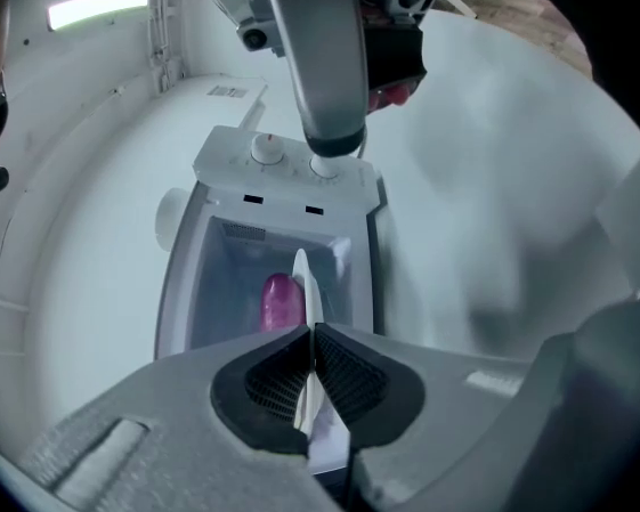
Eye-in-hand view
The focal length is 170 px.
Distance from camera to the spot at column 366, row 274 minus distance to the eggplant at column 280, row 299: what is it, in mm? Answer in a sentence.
Along the optical axis, the spot at column 366, row 274 is offset behind the eggplant at column 280, row 299 by 65 millimetres.
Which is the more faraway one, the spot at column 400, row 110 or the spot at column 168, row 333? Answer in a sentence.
Of the spot at column 400, row 110 and the spot at column 168, row 333, the one farther from the camera is the spot at column 400, row 110.
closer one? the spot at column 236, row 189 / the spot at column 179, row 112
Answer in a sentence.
Of the spot at column 179, row 112 and the spot at column 236, row 189, the one nearer the lens is the spot at column 236, row 189.
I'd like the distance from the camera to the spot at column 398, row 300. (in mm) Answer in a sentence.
The range from the camera to the spot at column 398, row 300 is 200 millimetres.
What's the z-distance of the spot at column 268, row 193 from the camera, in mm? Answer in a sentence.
From the lens, the spot at column 268, row 193 is about 198 millimetres away.
